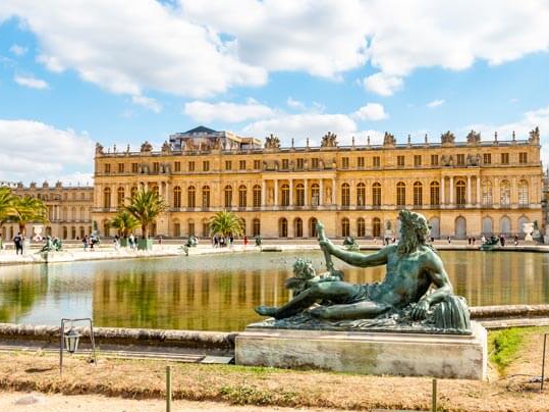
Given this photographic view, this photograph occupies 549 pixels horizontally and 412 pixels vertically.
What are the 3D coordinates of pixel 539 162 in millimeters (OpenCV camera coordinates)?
(29430, -4822, 66834)

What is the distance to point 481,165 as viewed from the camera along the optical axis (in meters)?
69.1

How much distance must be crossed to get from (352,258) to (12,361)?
4.35 m

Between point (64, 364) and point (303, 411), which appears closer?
point (303, 411)

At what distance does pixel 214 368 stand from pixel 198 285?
11.6 metres

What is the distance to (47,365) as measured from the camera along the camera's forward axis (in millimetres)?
7321

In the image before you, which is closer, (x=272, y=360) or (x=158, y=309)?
(x=272, y=360)

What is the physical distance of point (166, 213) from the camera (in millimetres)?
80287

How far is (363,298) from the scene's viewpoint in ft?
24.8

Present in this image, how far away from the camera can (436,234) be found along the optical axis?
232ft

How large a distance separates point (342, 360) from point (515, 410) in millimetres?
2213

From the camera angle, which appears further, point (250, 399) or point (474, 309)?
point (474, 309)

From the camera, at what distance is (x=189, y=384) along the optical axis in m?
6.35

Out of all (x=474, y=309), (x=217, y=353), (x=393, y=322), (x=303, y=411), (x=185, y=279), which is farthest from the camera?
(x=185, y=279)

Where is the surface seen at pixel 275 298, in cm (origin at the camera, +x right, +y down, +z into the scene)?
(3, 226, 1512)

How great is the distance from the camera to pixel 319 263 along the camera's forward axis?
31871mm

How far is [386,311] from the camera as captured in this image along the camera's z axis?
24.0 feet

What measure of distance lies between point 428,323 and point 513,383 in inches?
46.8

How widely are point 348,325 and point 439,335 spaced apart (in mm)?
1064

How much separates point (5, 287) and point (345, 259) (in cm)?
1406

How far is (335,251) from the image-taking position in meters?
8.16

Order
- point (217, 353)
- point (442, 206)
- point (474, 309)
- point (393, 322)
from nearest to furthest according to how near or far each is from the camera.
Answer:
point (393, 322), point (217, 353), point (474, 309), point (442, 206)

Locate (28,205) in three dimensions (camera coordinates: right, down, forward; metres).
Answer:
(-16.98, -0.03, 43.96)
